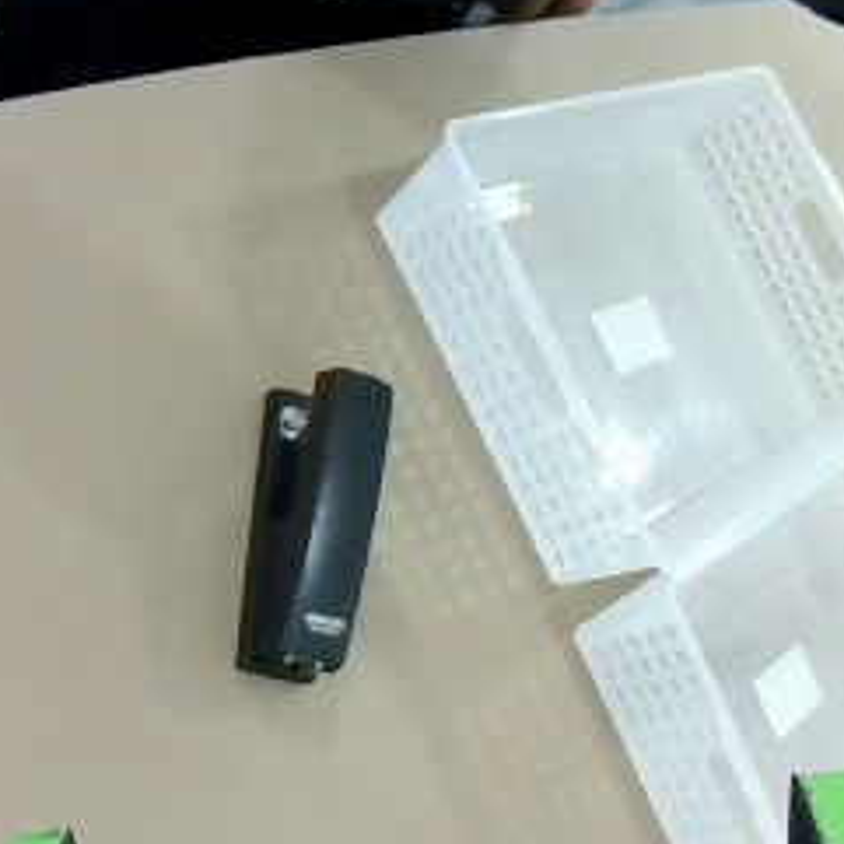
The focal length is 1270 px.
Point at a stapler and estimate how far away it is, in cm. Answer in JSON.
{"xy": [316, 523], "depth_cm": 46.1}
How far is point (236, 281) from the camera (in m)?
0.532
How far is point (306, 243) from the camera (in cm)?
55.9
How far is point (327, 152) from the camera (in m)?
0.581
